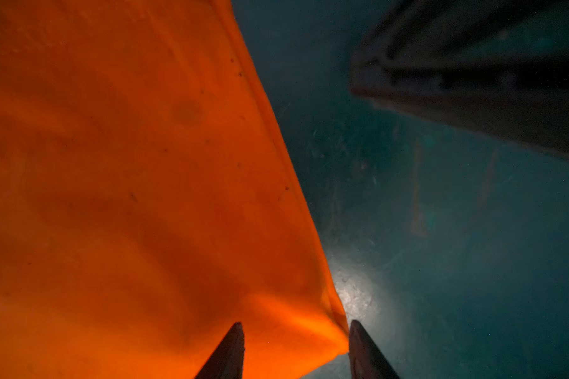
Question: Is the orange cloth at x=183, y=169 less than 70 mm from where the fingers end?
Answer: no

